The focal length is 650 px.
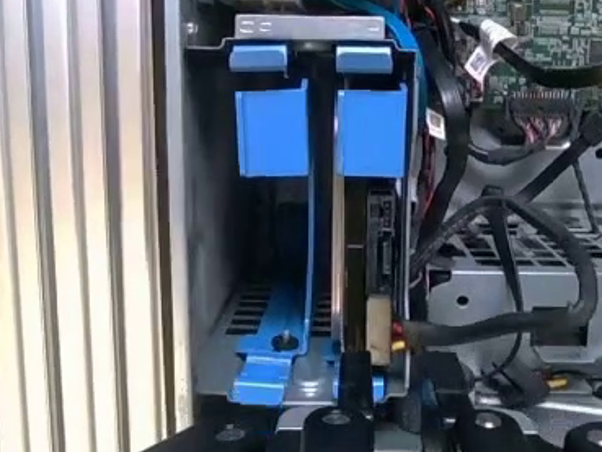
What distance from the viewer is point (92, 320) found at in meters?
0.38

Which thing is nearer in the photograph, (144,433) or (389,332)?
(389,332)

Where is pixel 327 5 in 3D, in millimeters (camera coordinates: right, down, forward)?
(10, -86, 247)

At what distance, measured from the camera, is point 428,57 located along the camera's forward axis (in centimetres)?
23.0

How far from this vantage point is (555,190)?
0.34 metres

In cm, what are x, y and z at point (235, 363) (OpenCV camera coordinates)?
(-2.3, 4.8, 23.5)

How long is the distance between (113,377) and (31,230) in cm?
9.5

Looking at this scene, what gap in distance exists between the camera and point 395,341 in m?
0.20

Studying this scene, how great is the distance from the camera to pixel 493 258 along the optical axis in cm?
27.7

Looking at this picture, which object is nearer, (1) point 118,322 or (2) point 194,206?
(2) point 194,206

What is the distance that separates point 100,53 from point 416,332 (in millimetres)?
236

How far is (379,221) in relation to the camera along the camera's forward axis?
0.670 feet

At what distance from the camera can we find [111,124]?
1.150ft

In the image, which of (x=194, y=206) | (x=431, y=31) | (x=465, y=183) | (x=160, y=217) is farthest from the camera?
(x=465, y=183)

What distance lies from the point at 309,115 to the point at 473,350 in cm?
12.9

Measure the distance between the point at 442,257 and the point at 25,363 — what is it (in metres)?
0.25

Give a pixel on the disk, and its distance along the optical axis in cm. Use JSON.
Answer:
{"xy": [372, 128], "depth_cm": 19.2}

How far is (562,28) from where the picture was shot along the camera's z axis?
30.9 centimetres
